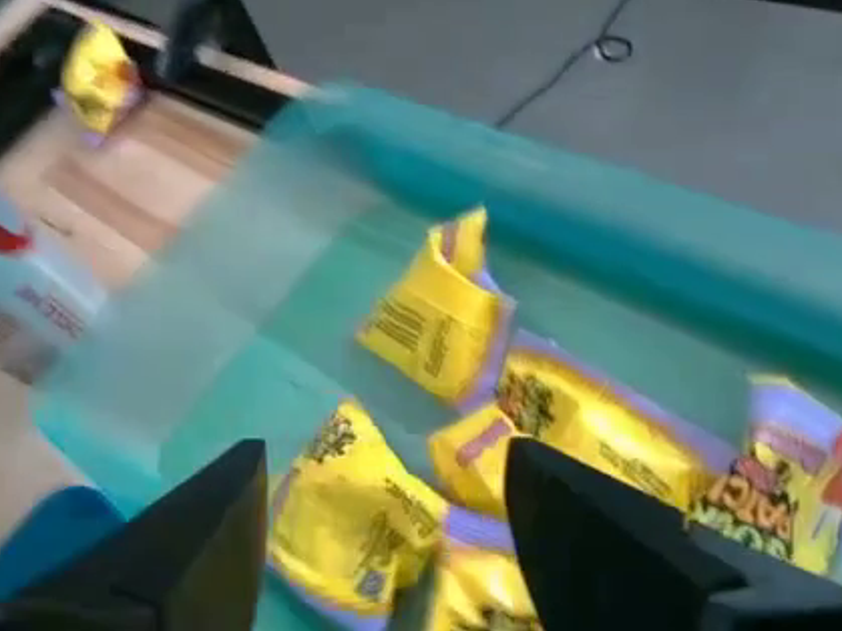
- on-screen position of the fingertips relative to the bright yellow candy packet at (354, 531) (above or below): Above.
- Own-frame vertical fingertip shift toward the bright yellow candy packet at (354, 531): Down.
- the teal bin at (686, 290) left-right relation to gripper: Right.
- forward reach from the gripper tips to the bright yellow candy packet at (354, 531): 102 mm.
